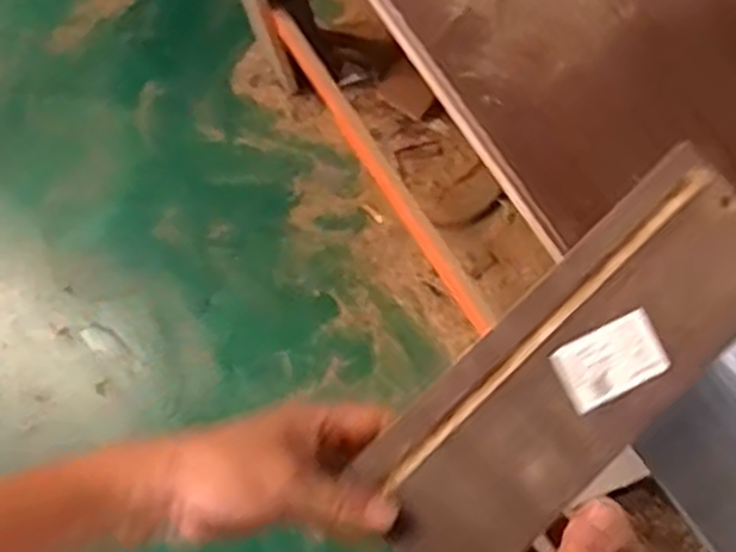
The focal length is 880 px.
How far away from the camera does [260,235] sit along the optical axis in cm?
152.7

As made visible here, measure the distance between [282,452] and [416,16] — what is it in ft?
1.14

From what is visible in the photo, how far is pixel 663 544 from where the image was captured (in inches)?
51.61

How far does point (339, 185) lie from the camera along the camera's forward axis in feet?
5.02

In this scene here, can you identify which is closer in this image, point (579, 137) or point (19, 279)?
point (579, 137)

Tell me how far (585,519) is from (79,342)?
1.23m

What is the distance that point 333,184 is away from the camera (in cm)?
153.1

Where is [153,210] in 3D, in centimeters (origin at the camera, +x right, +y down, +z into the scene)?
(-36.0, -10.9, 154.9)

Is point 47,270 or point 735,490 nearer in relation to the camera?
point 735,490

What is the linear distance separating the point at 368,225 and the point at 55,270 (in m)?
0.53

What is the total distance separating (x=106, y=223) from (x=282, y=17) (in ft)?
1.53

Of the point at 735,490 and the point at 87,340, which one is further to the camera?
the point at 87,340

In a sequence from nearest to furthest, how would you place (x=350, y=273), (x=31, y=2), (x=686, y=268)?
(x=686, y=268) → (x=350, y=273) → (x=31, y=2)

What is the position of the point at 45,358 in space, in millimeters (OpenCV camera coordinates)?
(-533, 140, 1523)

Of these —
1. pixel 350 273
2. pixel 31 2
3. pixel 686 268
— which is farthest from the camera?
pixel 31 2

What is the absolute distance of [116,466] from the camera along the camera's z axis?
18.76 inches

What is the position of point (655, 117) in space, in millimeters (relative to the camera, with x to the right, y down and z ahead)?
(209, -115, 627)

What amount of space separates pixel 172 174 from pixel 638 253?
116.4cm

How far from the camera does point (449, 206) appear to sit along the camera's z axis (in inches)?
60.12

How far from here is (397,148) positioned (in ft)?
5.10

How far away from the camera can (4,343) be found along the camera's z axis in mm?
1532

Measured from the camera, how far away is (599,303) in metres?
0.52

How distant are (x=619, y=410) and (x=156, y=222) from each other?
1171 millimetres
